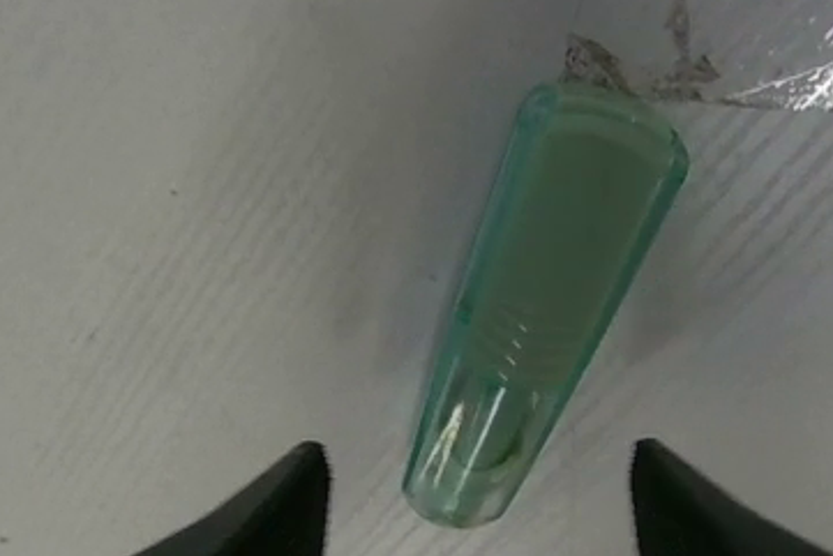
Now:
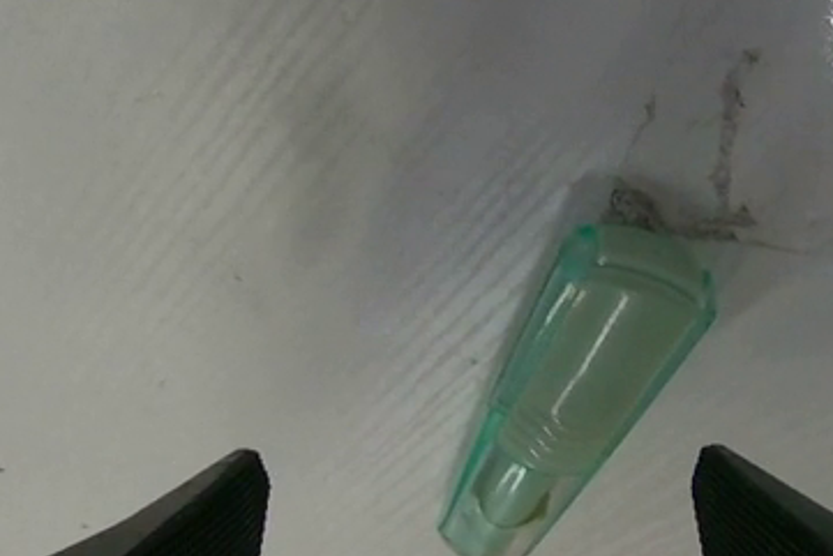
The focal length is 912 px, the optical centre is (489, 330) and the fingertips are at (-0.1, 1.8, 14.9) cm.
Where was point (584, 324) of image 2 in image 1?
[546, 191]
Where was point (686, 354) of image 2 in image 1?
[657, 225]
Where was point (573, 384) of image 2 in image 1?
[541, 269]
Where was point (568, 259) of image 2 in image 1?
[526, 117]
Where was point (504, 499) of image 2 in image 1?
[477, 438]
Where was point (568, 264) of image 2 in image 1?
[526, 121]
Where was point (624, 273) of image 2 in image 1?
[585, 120]
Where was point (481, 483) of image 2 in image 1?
[447, 417]
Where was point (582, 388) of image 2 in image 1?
[552, 274]
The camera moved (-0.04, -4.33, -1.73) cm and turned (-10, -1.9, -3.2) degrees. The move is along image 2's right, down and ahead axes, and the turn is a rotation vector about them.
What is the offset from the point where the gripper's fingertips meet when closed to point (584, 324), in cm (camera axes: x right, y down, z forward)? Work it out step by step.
Match in image 1: (546, 191)
Lens distortion: small
With the camera's turn undone = (546, 191) rotated by (10, 1.9, 3.2) degrees = (592, 26)
Shift in y = 26 - 324 = -298 px
Pixels from centre = 26 - 330 = -304 px
Depth = (focal length * move down - pixels from centre * move ahead) / shift = (912 * (-4.33) - (-304) * (-1.73)) / (-298) = (-3948.96 - 525.92) / (-298) = -4474.88 / (-298) = 15.0 cm
Right of the camera = (x - centre x) * depth / focal length = (584 - 489) * 15.0 / 912 = 1.6 cm
Down from the camera = (y - centre y) * depth / focal length = (324 - 330) * 15.0 / 912 = -0.1 cm
From the fingertips = (right, down, depth) - fingertips = (1.6, -0.1, 15.0) - (-0.1, 1.8, 14.9) = (1.7, -1.9, 0.1) cm
If I closed now, would that point be between the fingertips? maybe
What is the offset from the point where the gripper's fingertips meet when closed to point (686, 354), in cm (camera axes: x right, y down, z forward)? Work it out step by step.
Match in image 1: (657, 225)
Lens distortion: small
With the camera's turn undone = (657, 225) rotated by (10, 1.9, 3.2) degrees = (706, 68)
Shift in y = 68 - 354 = -286 px
Pixels from centre = 68 - 330 = -262 px
Depth = (focal length * move down - pixels from centre * move ahead) / shift = (912 * (-4.33) - (-262) * (-1.73)) / (-286) = (-3948.96 - 453.26) / (-286) = -4402.22 / (-286) = 15.4 cm
Right of the camera = (x - centre x) * depth / focal length = (686 - 489) * 15.4 / 912 = 3.3 cm
Down from the camera = (y - centre y) * depth / focal length = (354 - 330) * 15.4 / 912 = 0.4 cm
From the fingertips = (right, down, depth) - fingertips = (3.3, 0.4, 15.4) - (-0.1, 1.8, 14.9) = (3.4, -1.4, 0.5) cm
If I closed now, would that point be between the fingertips? maybe
